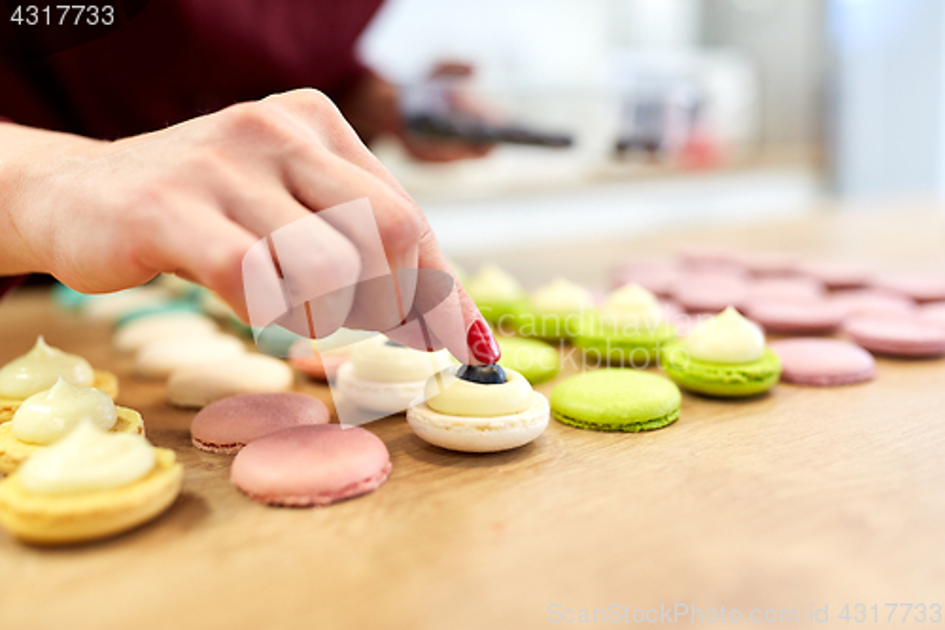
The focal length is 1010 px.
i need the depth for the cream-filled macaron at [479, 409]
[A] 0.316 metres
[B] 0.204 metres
A
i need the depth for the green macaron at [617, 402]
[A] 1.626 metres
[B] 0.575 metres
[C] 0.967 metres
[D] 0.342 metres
D
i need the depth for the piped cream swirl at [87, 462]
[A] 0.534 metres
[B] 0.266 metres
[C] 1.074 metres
B
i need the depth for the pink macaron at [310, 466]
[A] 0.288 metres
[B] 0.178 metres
A
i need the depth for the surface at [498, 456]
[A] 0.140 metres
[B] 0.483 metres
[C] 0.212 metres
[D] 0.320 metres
D
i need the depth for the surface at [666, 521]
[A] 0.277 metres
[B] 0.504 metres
A
